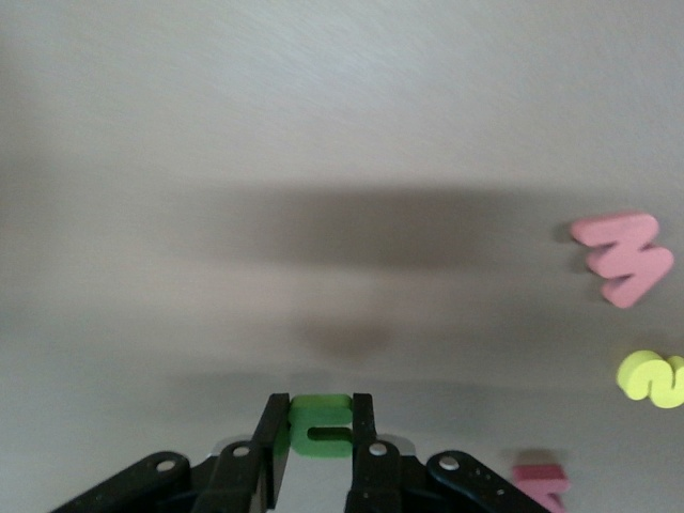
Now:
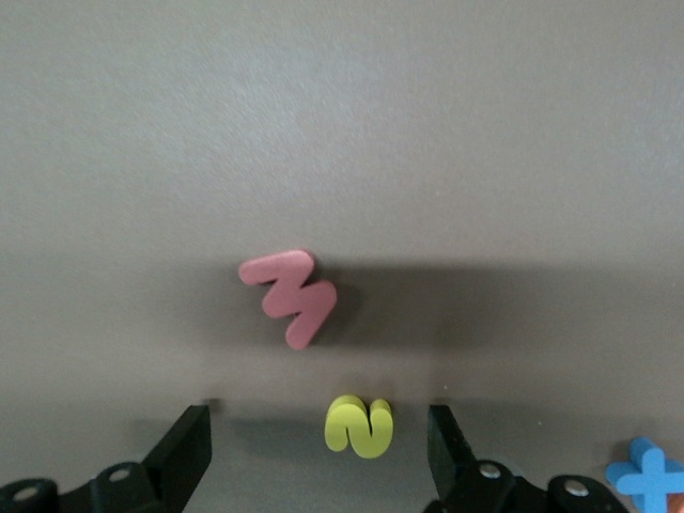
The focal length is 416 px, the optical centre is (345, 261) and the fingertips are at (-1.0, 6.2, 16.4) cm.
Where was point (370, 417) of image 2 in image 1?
[676, 372]
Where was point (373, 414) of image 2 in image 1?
[680, 370]
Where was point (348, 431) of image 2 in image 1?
[651, 384]
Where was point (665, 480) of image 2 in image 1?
out of view
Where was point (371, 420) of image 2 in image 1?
[676, 375]
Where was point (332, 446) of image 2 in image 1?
[632, 395]
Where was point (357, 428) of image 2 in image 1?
[661, 381]
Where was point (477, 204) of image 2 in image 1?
out of view
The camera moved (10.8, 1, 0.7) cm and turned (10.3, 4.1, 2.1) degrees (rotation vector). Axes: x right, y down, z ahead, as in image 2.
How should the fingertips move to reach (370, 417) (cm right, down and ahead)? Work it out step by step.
Same point in image 1: (676, 372)
Lens distortion: small
Without the rotation = (676, 372) rotated by (-10.3, -4.1, -2.1) degrees = (654, 436)
Disparity in x = 654 - 370 = 284 px
Pixels from centre = 654 - 345 = 309 px
Depth = (focal length * move right - pixels from centre * move ahead) / disparity = (416 * 10.8 - 309 * 0.7) / 284 = (4492.8 - 216.3) / 284 = 4276.5 / 284 = 15.1 cm
Right of the camera = (x - centre x) * depth / focal length = (370 - 345) * 15.1 / 416 = 0.9 cm
Down from the camera = (y - centre y) * depth / focal length = (417 - 261) * 15.1 / 416 = 5.7 cm
Offset = (right, down, depth) - fingertips = (0.9, 5.7, 15.1) - (-1.0, 6.2, 16.4) = (1.9, -0.5, -1.3) cm
Between the fingers? yes
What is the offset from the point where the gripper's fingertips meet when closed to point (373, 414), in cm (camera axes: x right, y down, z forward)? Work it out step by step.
Same point in image 1: (680, 370)
Lens distortion: small
Without the rotation = (680, 370) rotated by (-10.3, -4.1, -2.1) degrees = (657, 434)
Disparity in x = 657 - 373 = 284 px
Pixels from centre = 657 - 345 = 312 px
Depth = (focal length * move right - pixels from centre * move ahead) / disparity = (416 * 10.8 - 312 * 0.7) / 284 = (4492.8 - 218.4) / 284 = 4274.4 / 284 = 15.1 cm
Right of the camera = (x - centre x) * depth / focal length = (373 - 345) * 15.1 / 416 = 1.0 cm
Down from the camera = (y - centre y) * depth / focal length = (414 - 261) * 15.1 / 416 = 5.6 cm
Offset = (right, down, depth) - fingertips = (1.0, 5.6, 15.1) - (-1.0, 6.2, 16.4) = (2.0, -0.6, -1.3) cm
Between the fingers? maybe
